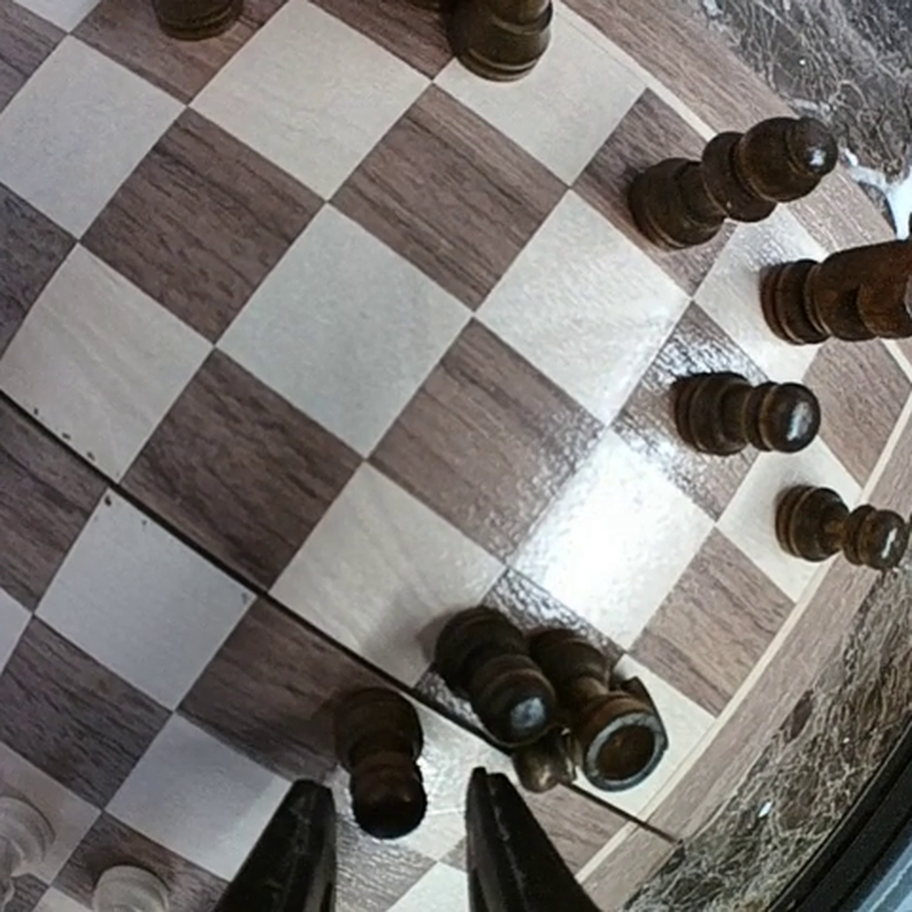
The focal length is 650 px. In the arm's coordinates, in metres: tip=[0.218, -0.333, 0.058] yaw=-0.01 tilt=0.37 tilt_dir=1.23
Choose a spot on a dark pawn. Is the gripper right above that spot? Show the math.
Dark pawn: pixel (814, 523)
Going straight down, the gripper lands at: (402, 804)
Error right in the picture ≈ 0.082 m
Error up in the picture ≈ 0.040 m
Picture right, in the arm's axes = (cos(yaw), sin(yaw)) = (cos(-0.01), sin(-0.01)) = (1.000, -0.010)
Picture up, in the arm's axes = (-sin(yaw), cos(yaw)) = (0.010, 1.000)
Move = error right * picture right + error up * picture up = 0.082 * (1.000, -0.010) + 0.040 * (0.010, 1.000) = (0.082, 0.039) m
Target = tip + move = (0.218, -0.333) + (0.082, 0.039) = (0.300, -0.294) m
Distance to move = sqrt(0.082^2 + 0.039^2) = 0.091 m
Lined up (within 0.02 m)? 0.091 >= 0.02, so no
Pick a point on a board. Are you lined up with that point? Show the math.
Board: pixel (247, 352)
Going straight down, the gripper lands at: (402, 804)
Error right in the picture ≈ -0.022 m
Error up in the picture ≈ 0.071 m
Picture right, in the arm's axes = (cos(yaw), sin(yaw)) = (cos(-0.01), sin(-0.01)) = (1.000, -0.010)
Picture up, in the arm's axes = (-sin(yaw), cos(yaw)) = (0.010, 1.000)
Move = error right * picture right + error up * picture up = -0.022 * (1.000, -0.010) + 0.071 * (0.010, 1.000) = (-0.021, 0.071) m
Target = tip + move = (0.218, -0.333) + (-0.021, 0.071) = (0.197, -0.262) m
Distance to move = sqrt((-0.021)^2 + 0.071^2) = 0.074 m
Lined up (within 0.02 m)? 0.074 >= 0.02, so no
